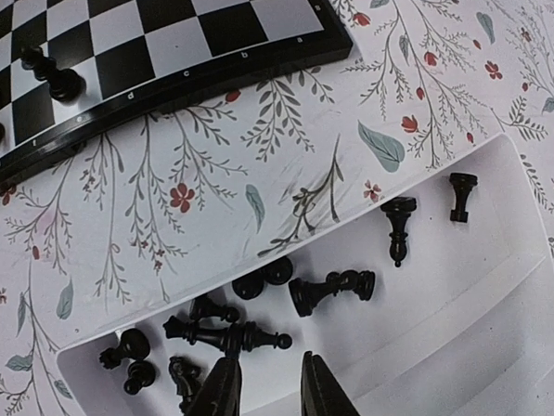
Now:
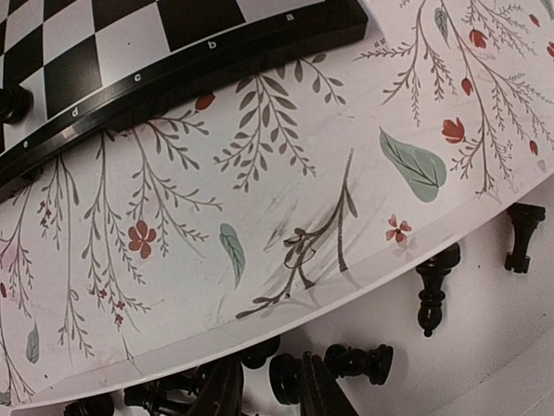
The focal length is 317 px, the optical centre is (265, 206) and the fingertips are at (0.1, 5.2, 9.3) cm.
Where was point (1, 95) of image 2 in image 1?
[60, 76]
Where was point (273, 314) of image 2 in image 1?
[285, 249]
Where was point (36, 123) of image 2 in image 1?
[90, 102]
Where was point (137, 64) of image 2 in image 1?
[185, 63]
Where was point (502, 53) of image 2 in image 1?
[448, 69]
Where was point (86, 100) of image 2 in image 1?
[141, 87]
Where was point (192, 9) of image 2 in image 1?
[227, 26]
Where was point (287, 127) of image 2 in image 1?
[294, 117]
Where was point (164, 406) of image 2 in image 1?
[201, 333]
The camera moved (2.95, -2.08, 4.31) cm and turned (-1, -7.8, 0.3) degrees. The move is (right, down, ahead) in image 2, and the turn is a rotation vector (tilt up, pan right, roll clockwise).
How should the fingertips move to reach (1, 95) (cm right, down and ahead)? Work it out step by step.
Same point in image 1: (60, 76)
Lens distortion: too large to triangulate
Depth: about 10.2 cm
Right of the camera: about -11.9 cm
Down from the camera: about -5.0 cm
From the fingertips = (right, down, depth) - fingertips = (-11.9, -5.0, 10.2) - (0.1, 5.2, 9.3) = (-12.0, -10.2, 0.9) cm
Between the fingers? no
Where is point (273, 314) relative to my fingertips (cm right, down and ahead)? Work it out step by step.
Same point in image 1: (285, 249)
Lens distortion: small
Corrected for the turn = (285, 249) rotated by (1, 7.8, -0.3) degrees = (329, 244)
Disparity in y = 244 - 314 = -70 px
Pixels from centre = 244 - 206 = 38 px
Depth = (focal length * move down - pixels from centre * move ahead) / disparity = (317 * (-2.08) - 38 * 4.31) / (-70) = (-659.36 - 163.78) / (-70) = -823.14 / (-70) = 11.8 cm
Right of the camera: about 0.3 cm
Down from the camera: about 4.2 cm
From the fingertips = (right, down, depth) - fingertips = (0.3, 4.2, 11.8) - (0.1, 5.2, 9.3) = (0.2, -1.0, 2.5) cm
Between the fingers? no
